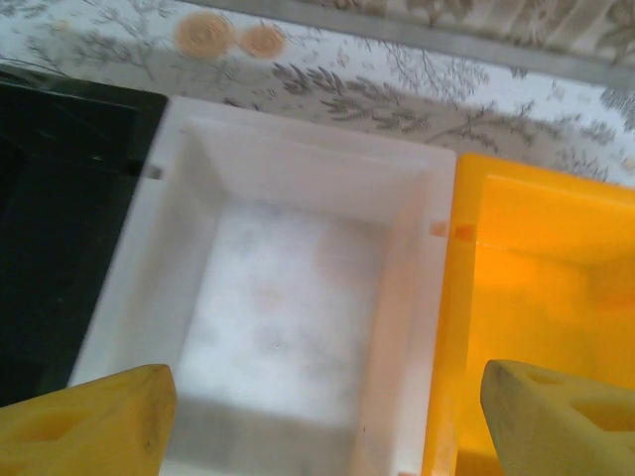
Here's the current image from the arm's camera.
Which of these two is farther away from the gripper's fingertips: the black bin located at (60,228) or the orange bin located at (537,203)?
the black bin
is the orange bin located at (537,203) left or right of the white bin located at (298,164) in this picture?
right
